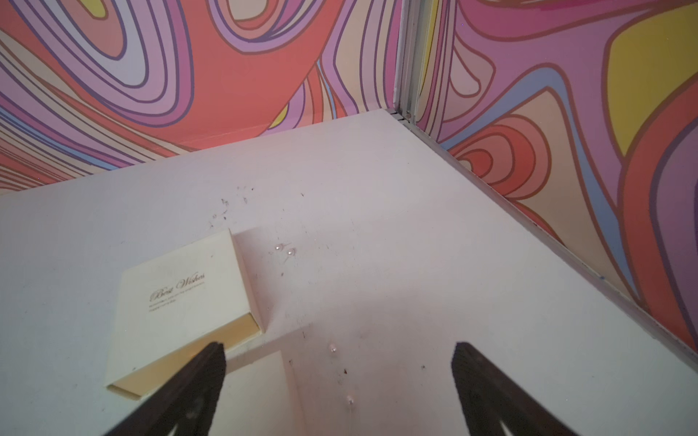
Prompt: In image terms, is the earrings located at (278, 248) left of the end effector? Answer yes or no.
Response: yes

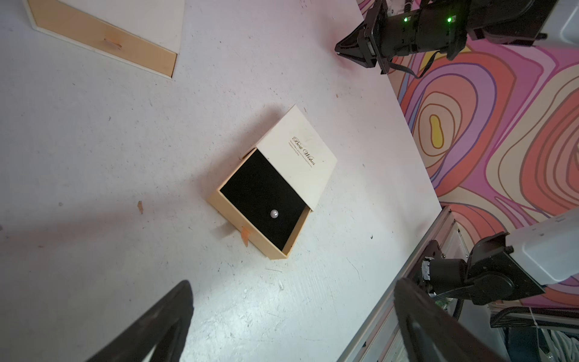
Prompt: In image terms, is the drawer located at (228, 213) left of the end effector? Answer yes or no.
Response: yes

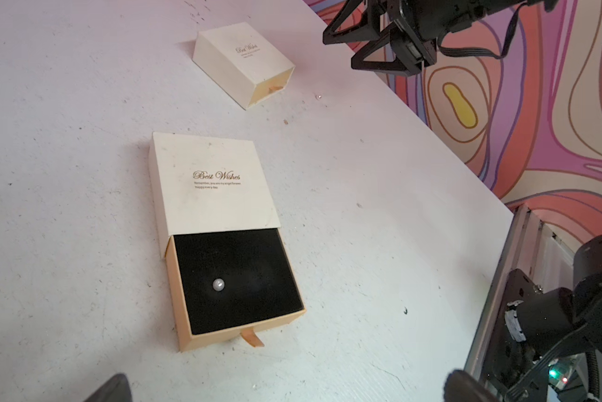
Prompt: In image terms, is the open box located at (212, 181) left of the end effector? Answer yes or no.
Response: yes

